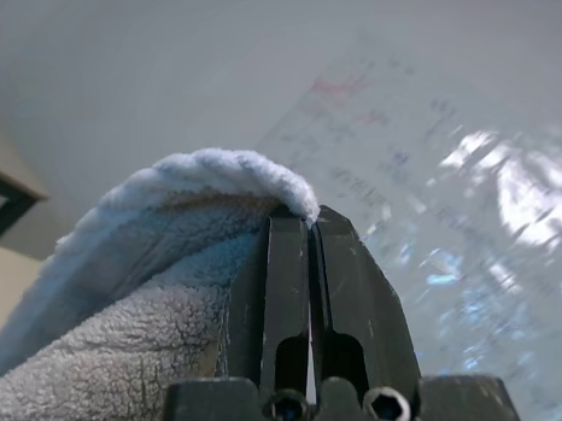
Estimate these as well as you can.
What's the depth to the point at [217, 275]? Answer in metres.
About 0.12 metres
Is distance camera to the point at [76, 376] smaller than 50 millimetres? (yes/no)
No
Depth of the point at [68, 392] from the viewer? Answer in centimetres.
About 11 centimetres
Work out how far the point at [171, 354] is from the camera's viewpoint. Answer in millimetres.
About 115 millimetres
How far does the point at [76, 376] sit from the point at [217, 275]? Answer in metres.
About 0.04 metres
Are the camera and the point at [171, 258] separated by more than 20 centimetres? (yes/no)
No
